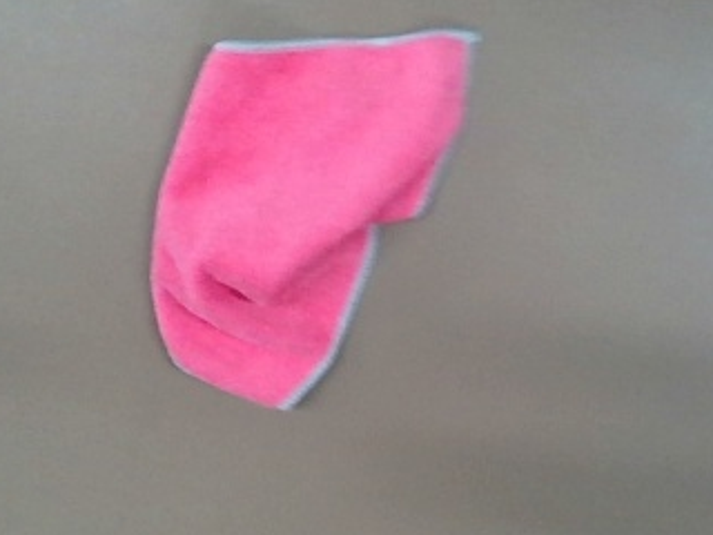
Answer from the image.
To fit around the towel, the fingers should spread 12.8 centimetres.
